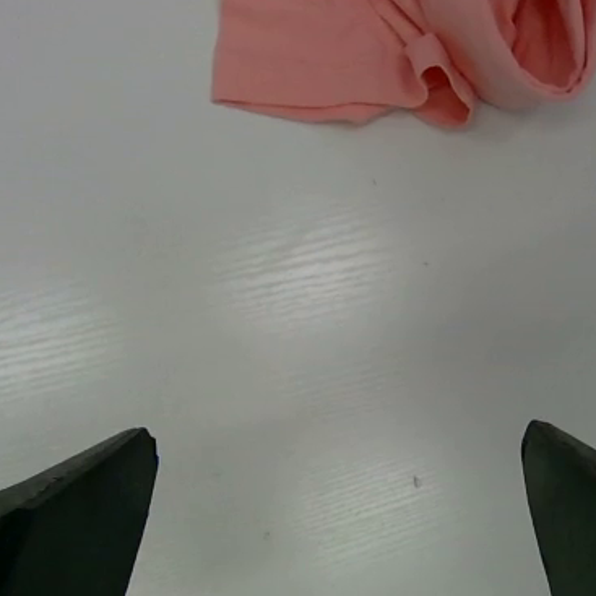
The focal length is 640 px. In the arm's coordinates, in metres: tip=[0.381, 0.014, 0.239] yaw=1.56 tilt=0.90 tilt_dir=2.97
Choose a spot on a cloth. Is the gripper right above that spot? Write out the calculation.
Cloth: at (348, 43)
Where the gripper would land: (277, 396)
Gap right in the image ≈ 0.040 m
Gap up in the image ≈ 0.192 m
Image right, in the arm's axes = (cos(yaw), sin(yaw)) = (cos(1.56), sin(1.56)) = (0.011, 1.000)
Image up, in the arm's axes = (-sin(yaw), cos(yaw)) = (-1.000, 0.011)
Move = gap right * image right + gap up * image up = 0.040 * (0.011, 1.000) + 0.192 * (-1.000, 0.011) = (-0.192, 0.042) m
New position = tip + move = (0.381, 0.014) + (-0.192, 0.042) = (0.189, 0.056) m
Length of the move = sqrt((-0.192)^2 + 0.042^2) = 0.197 m
Lined up (within 0.02 m)? 0.197 >= 0.02, so no
